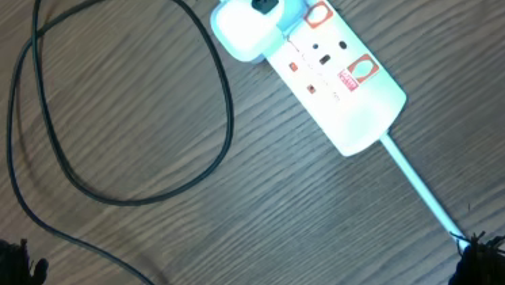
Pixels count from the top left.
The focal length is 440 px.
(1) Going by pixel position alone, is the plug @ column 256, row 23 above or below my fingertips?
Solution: above
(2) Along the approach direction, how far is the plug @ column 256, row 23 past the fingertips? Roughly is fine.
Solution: 0.24 metres
